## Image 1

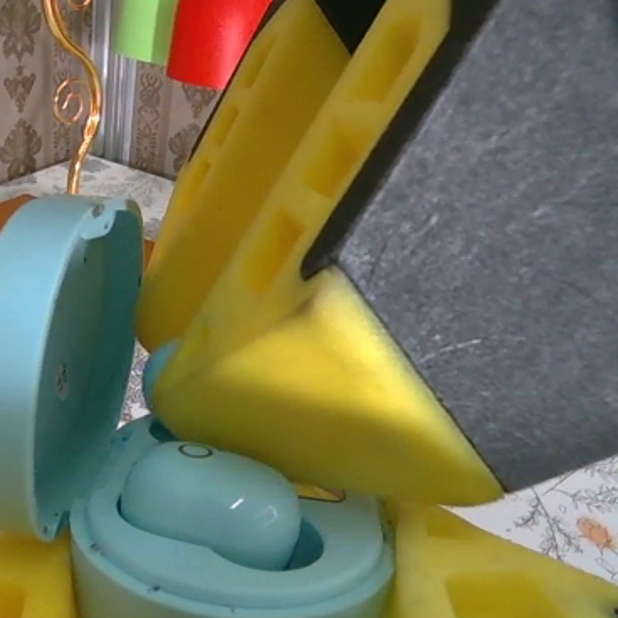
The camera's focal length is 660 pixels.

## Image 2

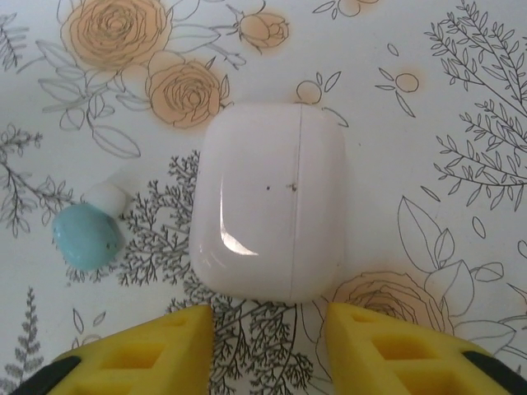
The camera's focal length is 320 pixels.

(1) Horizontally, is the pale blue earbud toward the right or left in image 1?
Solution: left
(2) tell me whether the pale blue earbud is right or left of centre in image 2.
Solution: left
